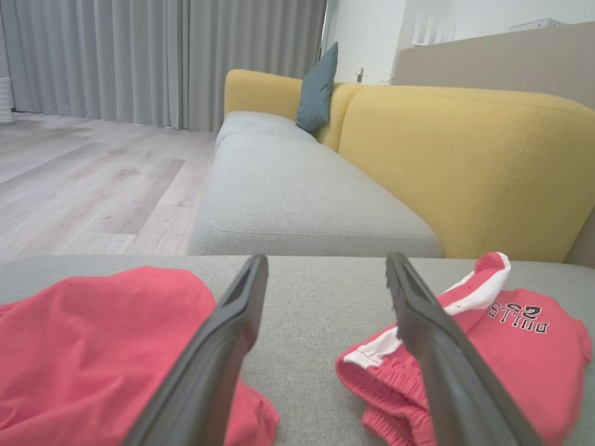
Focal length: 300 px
How much distance separates the camera from the yellow backrest at (473, 168)? I need it in centimeters. 67
Where along the depth axis is the teal pillow at (317, 90), counting from the camera? I need it in centimeters. 179
The yellow backrest at (473, 168) is how far from the teal pillow at (317, 90)? I need it in centimeters. 133
What's the distance between point (359, 355) and point (43, 203)? I need it in centimeters. 161
What is the Euclidean distance between point (142, 161) and point (272, 23)? I need it in centimeters. 215
What's the z-distance of point (272, 23) from the camera? I need it in centimeters. 323
point (142, 161) vs point (43, 203), which is further away point (142, 161)
Which is farther from the spot the photo was taken from, point (63, 397) or point (328, 157)? point (328, 157)
